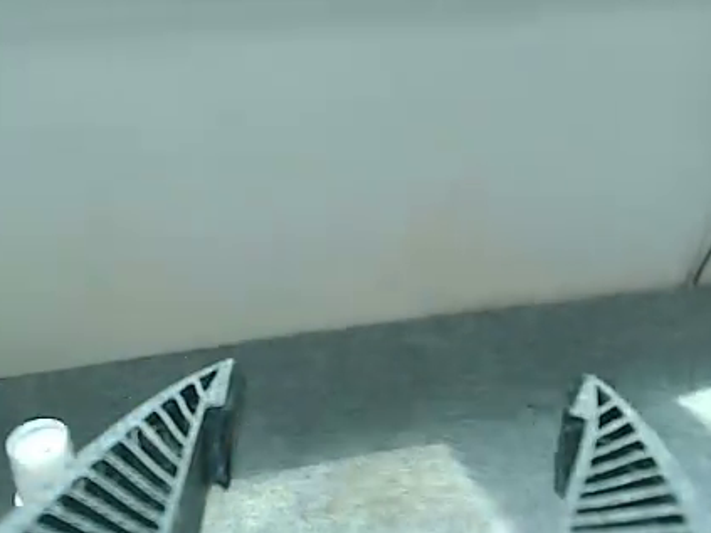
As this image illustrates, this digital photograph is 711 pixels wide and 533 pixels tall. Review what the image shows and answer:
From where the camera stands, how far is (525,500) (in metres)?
0.388

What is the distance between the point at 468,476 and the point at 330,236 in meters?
0.161

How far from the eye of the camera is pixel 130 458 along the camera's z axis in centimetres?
10.2

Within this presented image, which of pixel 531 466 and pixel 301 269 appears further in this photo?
pixel 301 269

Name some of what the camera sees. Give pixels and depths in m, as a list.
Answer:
- white wall (293, 170): 0.434 m
- capped bottle (37, 451): 0.223 m

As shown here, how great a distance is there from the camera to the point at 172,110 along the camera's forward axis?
39.6 cm

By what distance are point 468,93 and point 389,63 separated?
5.2cm

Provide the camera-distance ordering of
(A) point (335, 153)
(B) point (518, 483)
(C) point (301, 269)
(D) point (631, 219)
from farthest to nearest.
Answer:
1. (D) point (631, 219)
2. (C) point (301, 269)
3. (A) point (335, 153)
4. (B) point (518, 483)

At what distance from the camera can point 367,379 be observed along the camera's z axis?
1.512 ft

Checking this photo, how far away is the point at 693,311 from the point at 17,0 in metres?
0.453

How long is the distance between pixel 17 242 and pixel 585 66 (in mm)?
339

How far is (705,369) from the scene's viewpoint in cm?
47.6

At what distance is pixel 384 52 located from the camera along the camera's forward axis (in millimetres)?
409

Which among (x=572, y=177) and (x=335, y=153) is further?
(x=572, y=177)

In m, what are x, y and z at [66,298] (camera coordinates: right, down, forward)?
(-0.171, 0.019, 0.440)

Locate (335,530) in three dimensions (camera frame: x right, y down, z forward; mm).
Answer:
(-10, 126, 369)

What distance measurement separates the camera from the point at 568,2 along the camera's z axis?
1.377 ft

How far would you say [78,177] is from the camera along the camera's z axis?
0.403m
